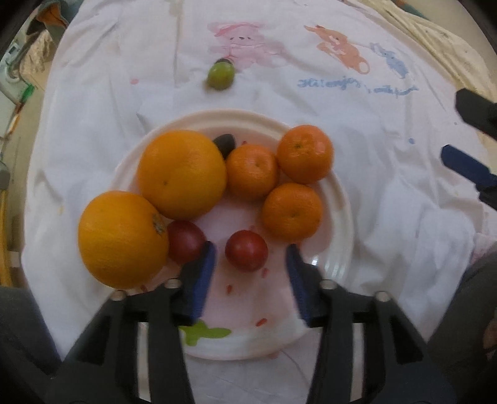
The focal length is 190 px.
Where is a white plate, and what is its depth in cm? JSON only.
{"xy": [341, 199], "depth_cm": 14.3}
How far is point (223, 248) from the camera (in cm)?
14.6
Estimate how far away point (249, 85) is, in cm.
19.2
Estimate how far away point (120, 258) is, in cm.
7.7
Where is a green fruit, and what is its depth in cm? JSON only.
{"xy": [220, 75], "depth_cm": 17.0}
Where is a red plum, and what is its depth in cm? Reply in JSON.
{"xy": [246, 250], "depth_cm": 12.0}
